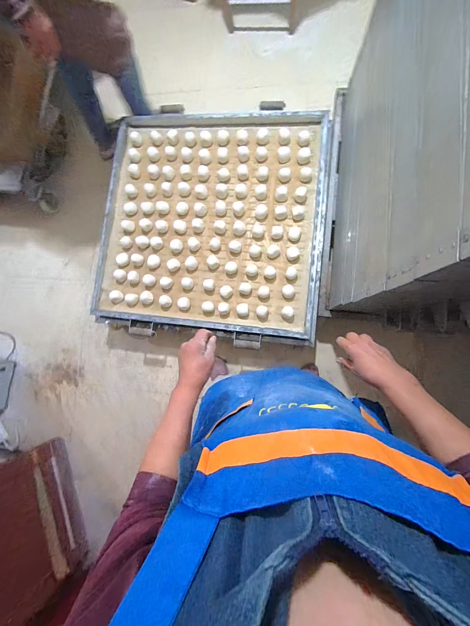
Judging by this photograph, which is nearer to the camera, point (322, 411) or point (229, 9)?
point (322, 411)

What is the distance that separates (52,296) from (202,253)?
80.6 cm

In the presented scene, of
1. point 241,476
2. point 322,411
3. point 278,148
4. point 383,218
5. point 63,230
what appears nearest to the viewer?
point 241,476

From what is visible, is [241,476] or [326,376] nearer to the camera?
[241,476]

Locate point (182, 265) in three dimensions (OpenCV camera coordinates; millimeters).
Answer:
(-217, -195, 1009)

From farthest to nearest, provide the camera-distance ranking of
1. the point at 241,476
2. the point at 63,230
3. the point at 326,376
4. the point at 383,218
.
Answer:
1. the point at 63,230
2. the point at 326,376
3. the point at 383,218
4. the point at 241,476

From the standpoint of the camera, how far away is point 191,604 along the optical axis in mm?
142

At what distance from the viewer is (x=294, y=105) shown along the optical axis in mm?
1190

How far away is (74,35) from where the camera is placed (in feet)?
3.08

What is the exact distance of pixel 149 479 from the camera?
33.3cm

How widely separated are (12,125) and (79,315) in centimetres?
87.9

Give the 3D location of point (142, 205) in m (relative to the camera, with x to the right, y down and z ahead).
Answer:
(-0.389, -0.456, 1.037)

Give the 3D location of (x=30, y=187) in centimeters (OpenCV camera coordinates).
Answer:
(-95.8, -58.8, 114.8)

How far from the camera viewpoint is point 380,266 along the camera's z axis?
0.56 m

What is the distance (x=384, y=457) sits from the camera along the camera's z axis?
0.21 metres

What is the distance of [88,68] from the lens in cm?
101.5

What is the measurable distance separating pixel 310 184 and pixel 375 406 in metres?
0.82

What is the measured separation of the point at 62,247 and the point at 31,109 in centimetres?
62.8

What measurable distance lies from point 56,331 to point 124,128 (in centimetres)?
97.6

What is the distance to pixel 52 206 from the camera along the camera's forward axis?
4.038 ft

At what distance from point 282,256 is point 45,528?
1466mm

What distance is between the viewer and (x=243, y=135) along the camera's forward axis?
39.36 inches

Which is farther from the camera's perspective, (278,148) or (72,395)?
(72,395)
